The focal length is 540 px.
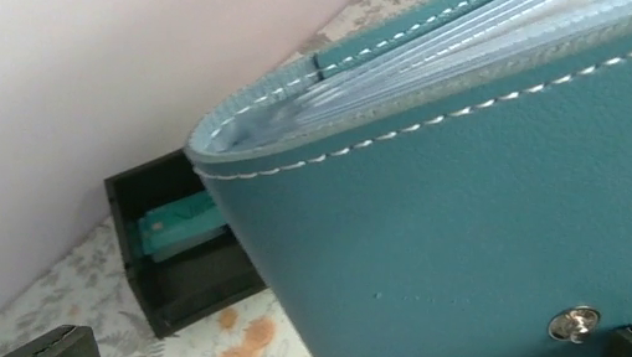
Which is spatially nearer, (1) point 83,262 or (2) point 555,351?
(2) point 555,351

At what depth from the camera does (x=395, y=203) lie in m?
0.072

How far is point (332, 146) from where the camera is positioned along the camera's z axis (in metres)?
0.067

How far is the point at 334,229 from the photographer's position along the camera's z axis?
0.075 metres

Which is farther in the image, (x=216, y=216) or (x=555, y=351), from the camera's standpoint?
(x=216, y=216)

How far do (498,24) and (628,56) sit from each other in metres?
0.024

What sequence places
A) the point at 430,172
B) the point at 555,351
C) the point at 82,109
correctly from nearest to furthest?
the point at 430,172 → the point at 555,351 → the point at 82,109

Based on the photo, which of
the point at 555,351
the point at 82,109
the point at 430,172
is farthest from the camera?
the point at 82,109

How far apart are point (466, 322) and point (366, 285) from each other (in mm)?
19

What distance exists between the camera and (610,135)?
0.066 m

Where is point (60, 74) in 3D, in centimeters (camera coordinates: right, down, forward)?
(-25.2, -10.3, 53.8)

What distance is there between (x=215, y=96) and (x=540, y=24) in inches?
26.67

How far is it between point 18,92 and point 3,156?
0.066m

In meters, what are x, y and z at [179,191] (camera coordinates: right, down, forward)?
(-0.158, 0.015, 0.635)

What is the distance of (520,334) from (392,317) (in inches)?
0.88

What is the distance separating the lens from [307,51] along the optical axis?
31.92 inches

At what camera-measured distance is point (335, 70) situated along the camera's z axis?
8.0cm

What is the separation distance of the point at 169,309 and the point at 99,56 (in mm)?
269

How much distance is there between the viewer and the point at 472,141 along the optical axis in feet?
0.221

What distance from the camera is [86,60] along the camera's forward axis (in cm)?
55.4

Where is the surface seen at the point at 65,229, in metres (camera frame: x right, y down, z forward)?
(-0.286, 0.058, 0.628)

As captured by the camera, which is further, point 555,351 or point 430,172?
point 555,351

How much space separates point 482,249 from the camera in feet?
0.255
